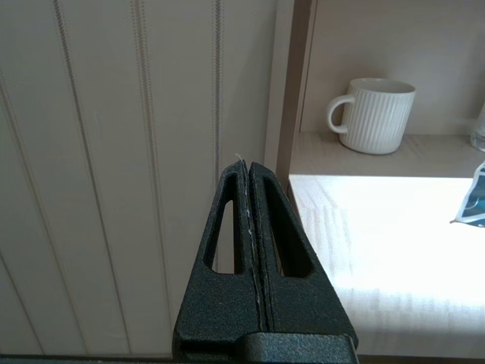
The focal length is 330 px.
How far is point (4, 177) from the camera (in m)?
0.589
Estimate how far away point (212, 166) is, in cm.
58.4
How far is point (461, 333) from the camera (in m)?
0.278
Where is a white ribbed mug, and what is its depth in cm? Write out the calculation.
Pixel: (378, 98)
Edge pixels: (330, 102), (406, 124)
Apparent span = sqrt((406 - 330)^2 + (124 - 102)^2) = 79 px
True span ≈ 10.4 cm
Distance = focal length * true span / apparent span = 330 * 10.4 / 79 = 43.4 cm
